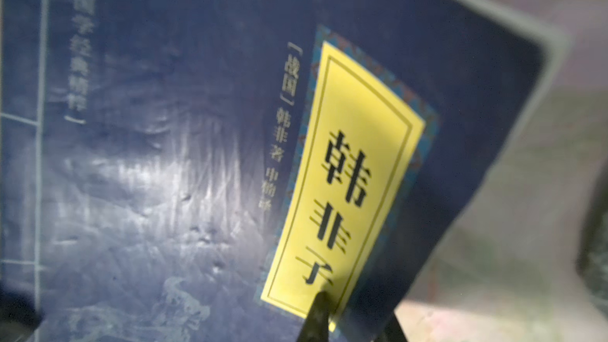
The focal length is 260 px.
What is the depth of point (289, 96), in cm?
7.5
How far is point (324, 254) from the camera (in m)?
0.09
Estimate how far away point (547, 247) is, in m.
0.09
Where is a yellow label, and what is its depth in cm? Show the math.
Pixel: (365, 128)
Edges: (297, 178), (392, 201)
Apparent span = sqrt((392 - 297)^2 + (201 - 178)^2) = 98 px
Real span ≈ 3.0 cm
Depth = focal length * real span / apparent span = 260 * 3.0 / 98 = 8.0 cm
